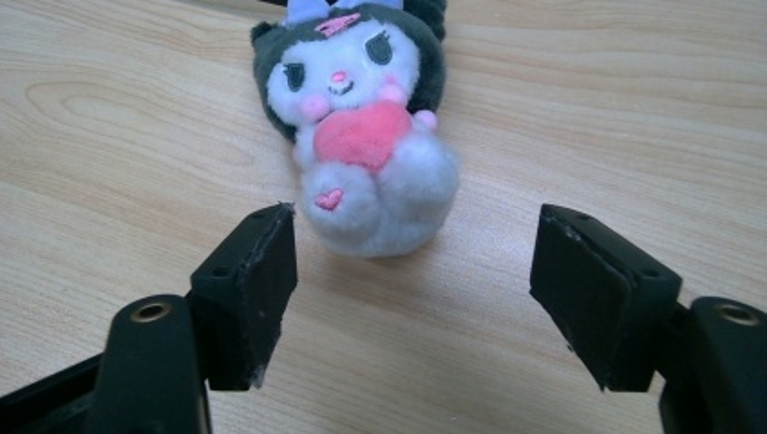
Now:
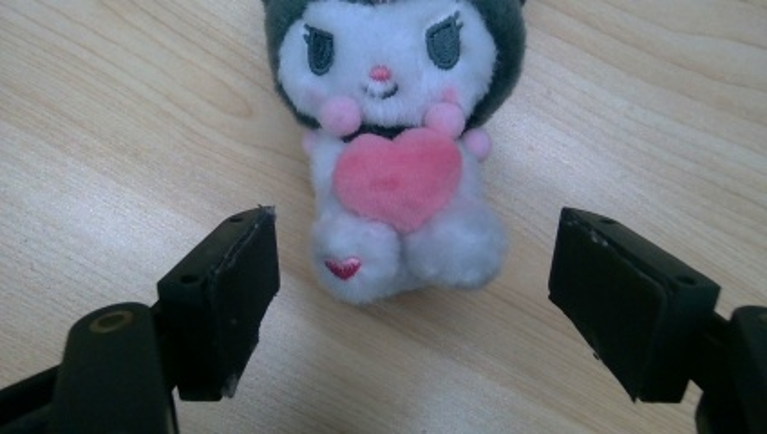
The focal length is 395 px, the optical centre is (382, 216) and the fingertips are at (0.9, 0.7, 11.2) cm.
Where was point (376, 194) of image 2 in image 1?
[346, 138]
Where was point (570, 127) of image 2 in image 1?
[510, 126]
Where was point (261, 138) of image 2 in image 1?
[262, 177]
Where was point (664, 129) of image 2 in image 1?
[588, 114]
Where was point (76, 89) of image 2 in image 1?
[118, 169]
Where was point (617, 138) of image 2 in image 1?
[550, 126]
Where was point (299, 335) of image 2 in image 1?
[311, 335]
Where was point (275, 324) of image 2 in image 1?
[288, 329]
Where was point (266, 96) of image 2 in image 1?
[264, 148]
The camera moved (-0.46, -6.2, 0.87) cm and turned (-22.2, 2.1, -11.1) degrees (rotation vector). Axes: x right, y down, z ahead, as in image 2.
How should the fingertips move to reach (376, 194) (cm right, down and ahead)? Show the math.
Same point in image 1: (346, 138)
Lens distortion: small
Without the rotation = (346, 138) rotated by (22.2, -2.1, 11.1) degrees = (359, -52)
Shift in y = -52 − 194 = -246 px
Pixels from centre = -52 − 216 = -268 px
Depth = (focal length × move down − pixels from centre × move ahead) / shift = (395 × (-6.2) − (-268) × 0.87) / (-246) = (-2449 − (-233.16)) / (-246) = -2215.84 / (-246) = 9.0 cm
Right of the camera = (x − centre x) × depth / focal length = (376 − 382) × 9.0 / 395 = -0.1 cm
Down from the camera = (y − centre y) × depth / focal length = (194 − 216) × 9.0 / 395 = -0.5 cm
From the fingertips = (right, down, depth) − fingertips = (-0.1, -0.5, 9.0) − (0.9, 0.7, 11.2) = (-1.0, -1.2, -2.2) cm
Would the fingertips close on that exact spot? maybe
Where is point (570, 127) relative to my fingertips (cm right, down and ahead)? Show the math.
Same point in image 1: (510, 126)
Lens distortion: small
Without the rotation = (510, 126) rotated by (22.2, -2.1, 11.1) degrees = (548, -25)
Shift in y = -25 − 127 = -152 px
Pixels from centre = -25 − 216 = -241 px
Depth = (focal length × move down − pixels from centre × move ahead) / shift = (395 × (-6.2) − (-241) × 0.87) / (-152) = (-2449 − (-209.67)) / (-152) = -2239.33 / (-152) = 14.7 cm
Right of the camera = (x − centre x) × depth / focal length = (570 − 382) × 14.7 / 395 = 7.0 cm
Down from the camera = (y − centre y) × depth / focal length = (127 − 216) × 14.7 / 395 = -3.3 cm
From the fingertips = (right, down, depth) − fingertips = (7.0, -3.3, 14.7) − (0.9, 0.7, 11.2) = (6.1, -4.0, 3.5) cm
Would the fingertips close on that exact spot? no
